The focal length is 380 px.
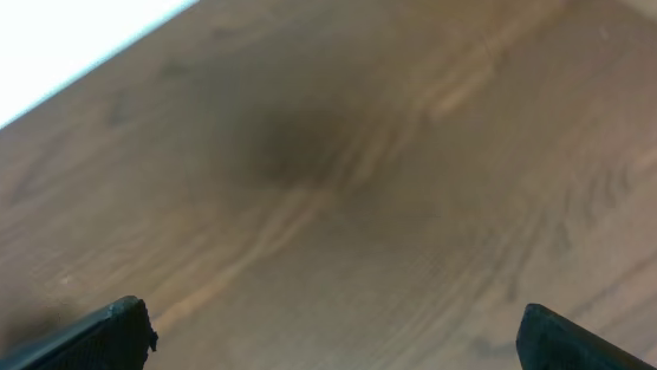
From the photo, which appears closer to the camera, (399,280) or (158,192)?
(399,280)

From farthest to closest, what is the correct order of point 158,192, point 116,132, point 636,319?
point 116,132 → point 158,192 → point 636,319

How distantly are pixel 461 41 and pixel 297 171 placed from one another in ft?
0.81

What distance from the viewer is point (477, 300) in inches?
13.61

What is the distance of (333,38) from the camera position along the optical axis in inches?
18.56

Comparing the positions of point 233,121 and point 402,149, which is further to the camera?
point 233,121

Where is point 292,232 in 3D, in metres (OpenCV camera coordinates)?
(-0.036, 0.048, 0.387)

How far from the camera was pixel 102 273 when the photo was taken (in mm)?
392

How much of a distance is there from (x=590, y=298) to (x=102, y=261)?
1.555 ft

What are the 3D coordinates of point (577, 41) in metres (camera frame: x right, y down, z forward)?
(0.283, -0.162, 0.434)

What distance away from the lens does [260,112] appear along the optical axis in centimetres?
44.3

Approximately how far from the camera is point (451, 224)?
374 mm

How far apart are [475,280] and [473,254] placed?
24 mm

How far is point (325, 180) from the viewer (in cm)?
40.4

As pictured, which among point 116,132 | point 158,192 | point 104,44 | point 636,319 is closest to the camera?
point 636,319

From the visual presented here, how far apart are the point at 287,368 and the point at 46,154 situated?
0.38 m

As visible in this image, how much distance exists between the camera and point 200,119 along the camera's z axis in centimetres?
44.8

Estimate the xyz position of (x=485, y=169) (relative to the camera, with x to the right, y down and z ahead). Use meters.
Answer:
(0.160, -0.016, 0.391)

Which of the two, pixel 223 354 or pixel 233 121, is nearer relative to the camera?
pixel 223 354

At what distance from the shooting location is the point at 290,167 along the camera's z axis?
414mm

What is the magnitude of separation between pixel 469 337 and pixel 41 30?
54.8 cm

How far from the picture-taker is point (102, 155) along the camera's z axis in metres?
0.44

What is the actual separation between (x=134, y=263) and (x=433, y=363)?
0.31 m
